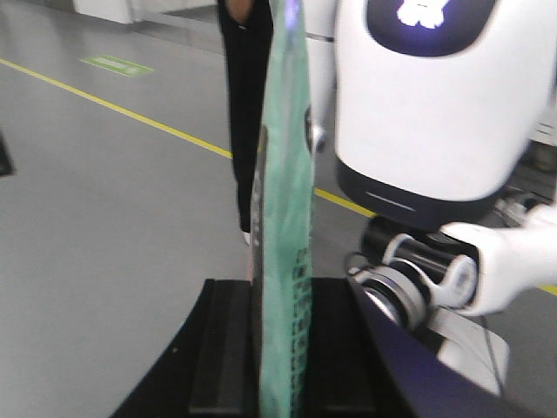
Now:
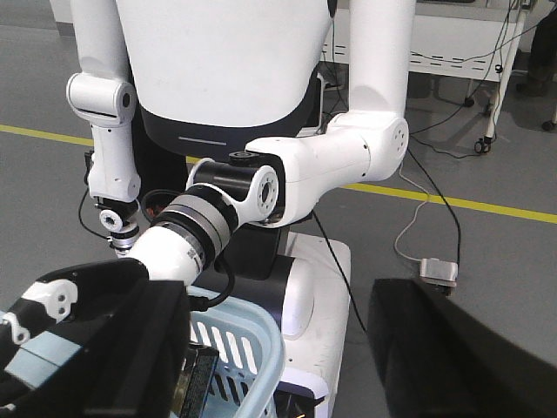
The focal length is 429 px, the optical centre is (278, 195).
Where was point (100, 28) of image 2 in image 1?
[319, 84]
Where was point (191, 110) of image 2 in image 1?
[385, 170]
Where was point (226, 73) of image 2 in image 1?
[431, 146]
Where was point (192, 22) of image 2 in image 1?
[412, 97]
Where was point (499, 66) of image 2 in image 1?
out of view
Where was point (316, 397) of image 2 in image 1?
out of view
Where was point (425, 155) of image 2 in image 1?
out of view
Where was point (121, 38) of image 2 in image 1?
[333, 95]
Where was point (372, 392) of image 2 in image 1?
out of view
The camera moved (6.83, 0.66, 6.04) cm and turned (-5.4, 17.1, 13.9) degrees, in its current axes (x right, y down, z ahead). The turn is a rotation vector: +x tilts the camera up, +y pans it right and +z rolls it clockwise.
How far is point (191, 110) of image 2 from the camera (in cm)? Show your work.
In image 1: (385, 170)
Lens distortion: small
With the camera's turn undone = (385, 170) rotated by (5.4, -17.1, -13.9) degrees = (243, 121)
Parallax in x = 243 - 191 = 52 px
Pixels from centre = 243 - 278 = -35 px
Depth = (focal length · move right - pixels from centre · move ahead) / parallax = (429 · 6.83 - (-35) · 6.04) / 52 = (2930.07 - (-211.4)) / 52 = 3141.47 / 52 = 60.4 cm
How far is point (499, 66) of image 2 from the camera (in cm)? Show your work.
In image 1: out of view, so can't triangulate
Depth by eye ≈ 199.0 cm
